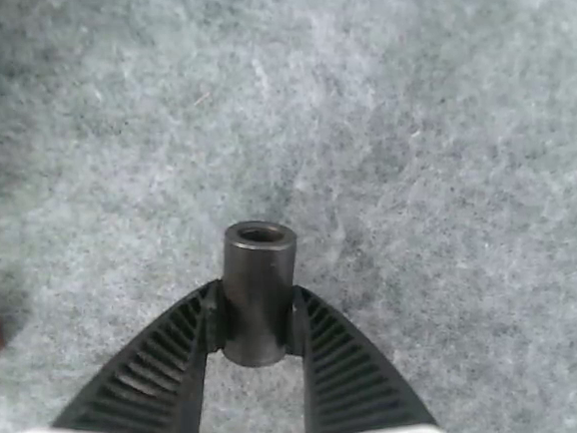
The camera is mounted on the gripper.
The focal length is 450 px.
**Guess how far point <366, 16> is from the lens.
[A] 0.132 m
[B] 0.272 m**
A

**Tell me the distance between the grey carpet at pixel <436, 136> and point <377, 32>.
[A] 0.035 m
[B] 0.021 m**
A

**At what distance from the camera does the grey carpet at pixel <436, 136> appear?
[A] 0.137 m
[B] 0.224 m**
A

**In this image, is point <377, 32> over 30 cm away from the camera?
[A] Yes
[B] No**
B

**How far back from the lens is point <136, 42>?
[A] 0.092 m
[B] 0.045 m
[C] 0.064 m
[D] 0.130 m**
D

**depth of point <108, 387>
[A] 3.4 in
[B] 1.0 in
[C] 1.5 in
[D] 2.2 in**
A

